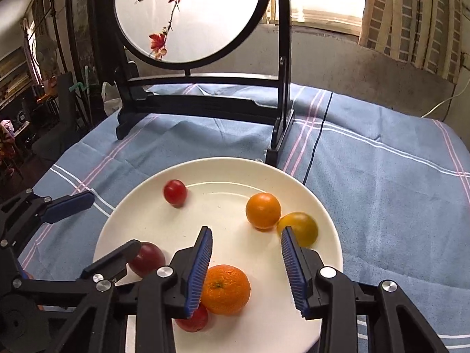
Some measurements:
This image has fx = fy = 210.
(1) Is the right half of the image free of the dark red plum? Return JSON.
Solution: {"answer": "yes"}
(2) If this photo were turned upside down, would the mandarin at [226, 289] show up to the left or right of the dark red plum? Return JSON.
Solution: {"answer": "left"}
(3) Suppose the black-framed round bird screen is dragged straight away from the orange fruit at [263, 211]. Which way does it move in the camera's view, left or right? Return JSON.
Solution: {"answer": "left"}
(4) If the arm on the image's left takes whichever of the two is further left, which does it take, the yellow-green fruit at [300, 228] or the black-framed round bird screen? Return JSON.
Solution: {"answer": "the black-framed round bird screen"}
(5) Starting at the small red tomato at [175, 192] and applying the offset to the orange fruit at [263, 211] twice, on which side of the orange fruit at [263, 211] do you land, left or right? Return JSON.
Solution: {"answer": "right"}
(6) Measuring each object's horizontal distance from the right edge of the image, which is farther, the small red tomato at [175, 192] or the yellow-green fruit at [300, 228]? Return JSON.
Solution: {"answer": "the small red tomato"}
